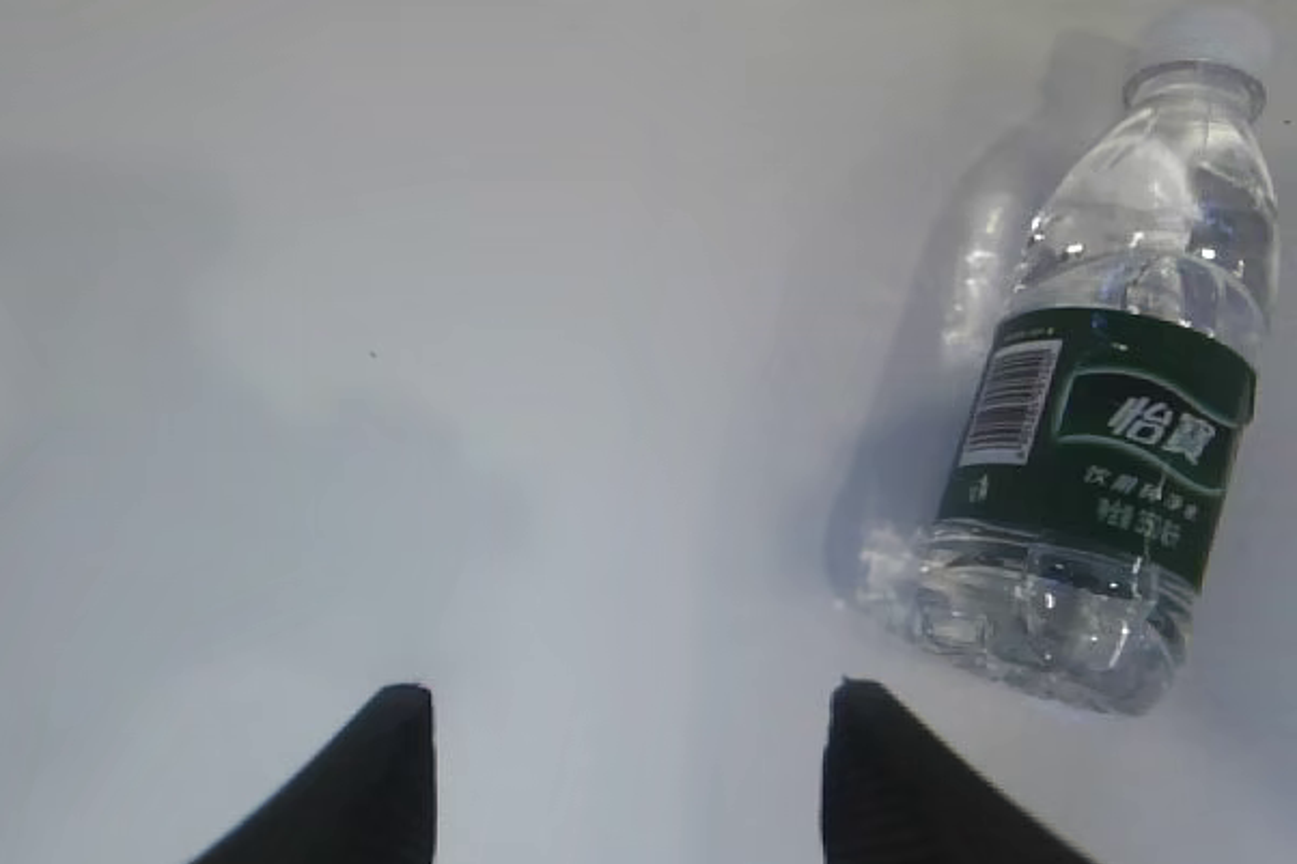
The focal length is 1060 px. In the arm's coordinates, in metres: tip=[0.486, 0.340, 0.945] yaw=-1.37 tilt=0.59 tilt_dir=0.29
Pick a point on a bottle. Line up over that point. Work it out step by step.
Bottle: pixel (1065, 548)
Where the gripper would land: (656, 734)
Offset right in the picture ≈ 0.090 m
Offset up in the picture ≈ 0.041 m
Picture right, in the arm's axes = (cos(yaw), sin(yaw)) = (cos(-1.37), sin(-1.37)) = (0.199, -0.980)
Picture up, in the arm's axes = (-sin(yaw), cos(yaw)) = (0.980, 0.199)
Move = offset right × picture right + offset up × picture up = 0.090 × (0.199, -0.980) + 0.041 × (0.980, 0.199) = (0.058, -0.080) m
Goal = tip + move = (0.486, 0.340) + (0.058, -0.080) = (0.544, 0.260) m
Length of the move = √(0.058² + (-0.080)²) = 0.099 m
Lined up before moving (within 0.02 m)? 0.099 ≥ 0.02, so no
